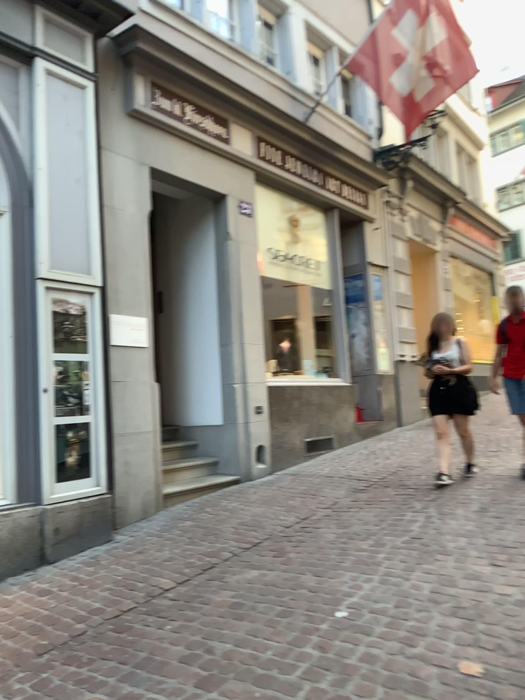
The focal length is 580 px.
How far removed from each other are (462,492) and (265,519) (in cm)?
154

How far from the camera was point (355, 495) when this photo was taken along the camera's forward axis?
485cm

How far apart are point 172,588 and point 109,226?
2.94 m

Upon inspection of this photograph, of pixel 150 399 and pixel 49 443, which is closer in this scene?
pixel 49 443

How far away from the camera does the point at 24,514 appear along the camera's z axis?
3.92 metres

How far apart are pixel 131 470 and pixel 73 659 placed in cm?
230

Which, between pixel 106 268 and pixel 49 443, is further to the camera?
pixel 106 268

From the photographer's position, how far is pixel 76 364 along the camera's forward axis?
4.44m

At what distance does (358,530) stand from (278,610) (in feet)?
4.06

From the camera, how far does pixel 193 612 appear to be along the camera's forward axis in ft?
9.64

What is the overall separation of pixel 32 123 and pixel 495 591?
4298mm

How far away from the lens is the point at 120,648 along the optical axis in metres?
2.66

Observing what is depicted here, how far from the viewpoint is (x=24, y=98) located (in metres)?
4.31

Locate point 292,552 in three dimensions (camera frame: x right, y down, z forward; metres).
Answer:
(0.19, 1.28, 3.68)

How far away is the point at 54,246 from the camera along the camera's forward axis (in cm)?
437

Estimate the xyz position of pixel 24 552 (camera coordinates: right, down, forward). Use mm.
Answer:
(-1599, 1361, 3906)

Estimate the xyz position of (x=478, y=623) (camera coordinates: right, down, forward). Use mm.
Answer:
(938, 1188, 2531)

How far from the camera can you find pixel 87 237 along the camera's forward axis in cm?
461

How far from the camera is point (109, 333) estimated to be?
4.83 metres

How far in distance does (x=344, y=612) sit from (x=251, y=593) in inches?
22.6
